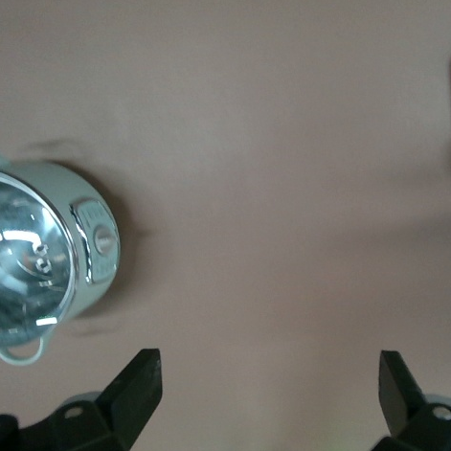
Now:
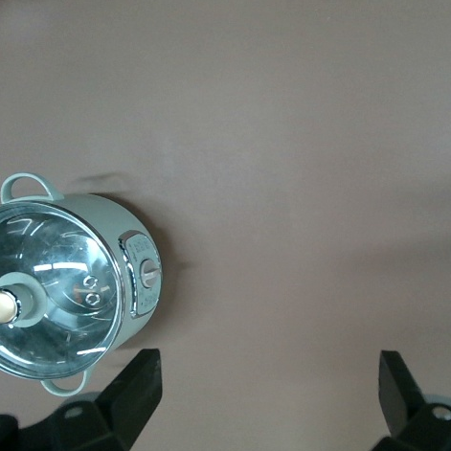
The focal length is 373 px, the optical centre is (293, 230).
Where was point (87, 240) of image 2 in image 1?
[40, 209]
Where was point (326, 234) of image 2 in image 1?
[283, 200]
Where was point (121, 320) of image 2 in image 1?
[75, 287]
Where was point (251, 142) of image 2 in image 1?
[206, 107]
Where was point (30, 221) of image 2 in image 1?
out of view
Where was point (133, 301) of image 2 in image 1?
[87, 268]
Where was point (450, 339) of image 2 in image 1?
[404, 301]
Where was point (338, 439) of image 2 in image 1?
[299, 399]
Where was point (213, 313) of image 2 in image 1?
[173, 280]
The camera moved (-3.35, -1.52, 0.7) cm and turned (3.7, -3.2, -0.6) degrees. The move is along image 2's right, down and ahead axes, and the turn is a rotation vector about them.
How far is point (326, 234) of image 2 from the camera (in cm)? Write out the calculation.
Same point in image 1: (283, 200)
Lens distortion: small
With the camera's turn undone = (283, 200) rotated by (-3.7, 3.2, 0.6) degrees = (304, 224)
Parallax in x = 304 - 326 = -22 px
Pixels from centre = 304 - 293 = 11 px
Depth = (focal length × move right - pixels from centre × move ahead) / parallax = (373 × (-3.35) - 11 × 0.7) / (-22) = (-1249.55 - 7.7) / (-22) = -1257.25 / (-22) = 57.1 cm
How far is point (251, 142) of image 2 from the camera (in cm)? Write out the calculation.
Same point in image 1: (206, 107)
Lens distortion: small
With the camera's turn undone = (206, 107) rotated by (-3.7, 3.2, 0.6) degrees = (230, 134)
Parallax in x = 230 - 251 = -21 px
Pixels from centre = 230 - 293 = -63 px
Depth = (focal length × move right - pixels from centre × move ahead) / parallax = (373 × (-3.35) - (-63) × 0.7) / (-21) = (-1249.55 - (-44.1)) / (-21) = -1205.45 / (-21) = 57.4 cm
